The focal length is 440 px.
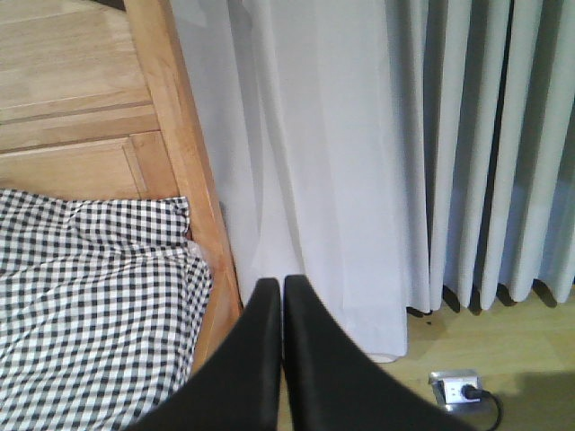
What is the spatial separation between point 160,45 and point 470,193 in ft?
2.662

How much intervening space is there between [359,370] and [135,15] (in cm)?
80.3

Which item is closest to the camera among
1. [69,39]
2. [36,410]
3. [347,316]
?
[36,410]

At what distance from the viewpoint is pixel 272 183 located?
39.48 inches

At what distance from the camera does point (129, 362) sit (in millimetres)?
661

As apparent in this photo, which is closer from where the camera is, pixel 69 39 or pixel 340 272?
pixel 69 39

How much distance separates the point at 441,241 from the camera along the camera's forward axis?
3.880ft

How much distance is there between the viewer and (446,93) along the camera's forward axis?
99.0cm

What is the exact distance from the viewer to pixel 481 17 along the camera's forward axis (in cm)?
94.5

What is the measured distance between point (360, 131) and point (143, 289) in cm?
53.3

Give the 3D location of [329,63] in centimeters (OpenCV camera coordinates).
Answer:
(10.2, -26.7, 89.5)

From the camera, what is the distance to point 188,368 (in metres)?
0.735

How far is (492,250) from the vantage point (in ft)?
3.879

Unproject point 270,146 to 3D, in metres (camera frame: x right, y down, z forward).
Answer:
(-0.016, -0.107, 0.963)

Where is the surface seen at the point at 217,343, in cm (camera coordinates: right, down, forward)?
(-12.1, 29.6, 89.8)

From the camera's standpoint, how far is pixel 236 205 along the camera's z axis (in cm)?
103.0

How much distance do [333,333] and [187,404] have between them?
0.110ft

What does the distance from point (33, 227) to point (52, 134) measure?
18.3cm

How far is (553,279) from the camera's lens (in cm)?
127.7

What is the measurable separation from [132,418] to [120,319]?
0.188 meters

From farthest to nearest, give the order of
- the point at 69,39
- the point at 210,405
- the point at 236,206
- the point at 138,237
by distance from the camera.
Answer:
1. the point at 236,206
2. the point at 138,237
3. the point at 69,39
4. the point at 210,405

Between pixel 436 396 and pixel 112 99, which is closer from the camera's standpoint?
pixel 112 99

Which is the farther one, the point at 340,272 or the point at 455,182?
the point at 455,182
